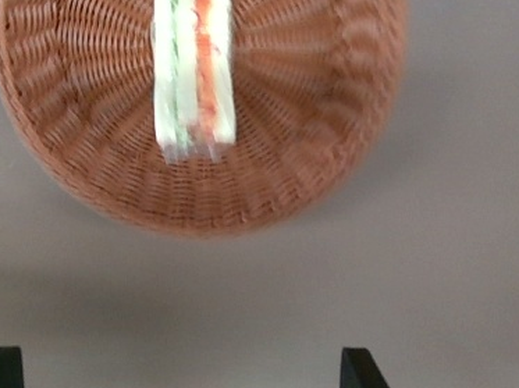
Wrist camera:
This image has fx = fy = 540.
the round reddish-brown wicker basket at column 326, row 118 left or right of hand ... right
Cam view up-or-down from the gripper's centerline for the sandwich ... up
approach-axis distance from fingertips to the sandwich ... 7.9 in
fingertips to the round reddish-brown wicker basket along approach axis ... 10.9 in
the round reddish-brown wicker basket up/down from approach axis (gripper frame) ... 2.3 in up
